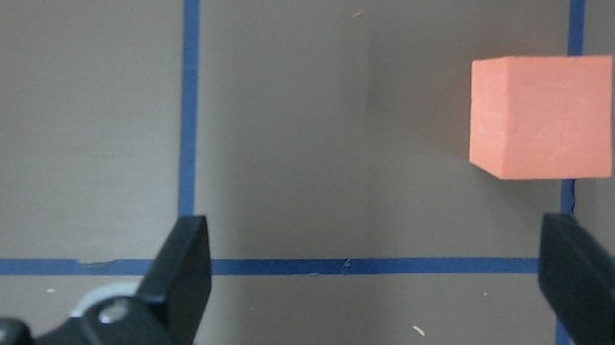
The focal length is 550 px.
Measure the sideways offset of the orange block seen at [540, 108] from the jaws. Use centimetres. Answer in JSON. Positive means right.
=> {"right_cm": 9.4}
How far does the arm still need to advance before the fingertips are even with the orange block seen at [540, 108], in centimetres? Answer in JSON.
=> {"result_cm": 13.7}
